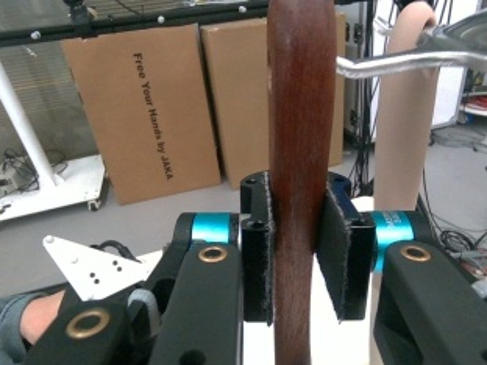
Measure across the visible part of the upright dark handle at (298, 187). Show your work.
Physical size ~ 1.5 cm
Edge pixels: (270, 187), (325, 187)
Size in pixels = 325 - 270 = 55 px
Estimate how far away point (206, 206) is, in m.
1.911
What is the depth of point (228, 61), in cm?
171.5
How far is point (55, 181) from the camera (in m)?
2.099
